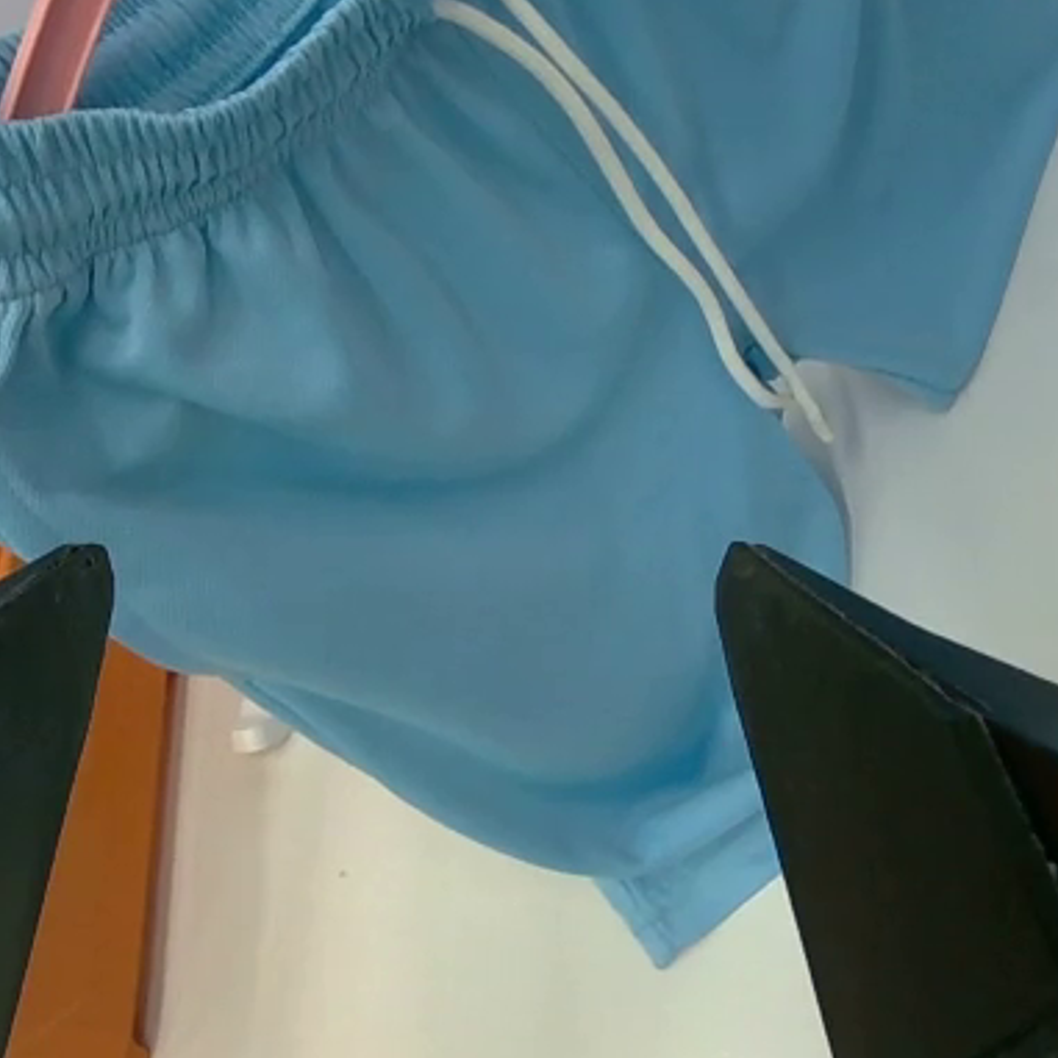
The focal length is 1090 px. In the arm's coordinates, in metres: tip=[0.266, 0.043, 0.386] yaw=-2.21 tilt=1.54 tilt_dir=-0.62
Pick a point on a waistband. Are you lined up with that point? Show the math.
Waistband: at (37, 192)
Spot straight below the gripper: (1004, 999)
Gap right in the picture: about -0.091 m
Gap up in the picture: about 0.122 m
Picture right, in the arm's axes = (cos(yaw), sin(yaw)) = (cos(-2.21), sin(-2.21)) = (-0.597, -0.803)
Picture up, in the arm's axes = (-sin(yaw), cos(yaw)) = (0.803, -0.597)
Move = gap right * picture right + gap up * picture up = -0.091 * (-0.597, -0.803) + 0.122 * (0.803, -0.597) = (0.152, 0.000) m
Target = tip + move = (0.266, 0.043) + (0.152, 0.000) = (0.418, 0.043) m
Distance to move = sqrt(0.152^2 + 0.000^2) = 0.152 m
Lined up (within 0.02 m)? 0.152 >= 0.02, so no
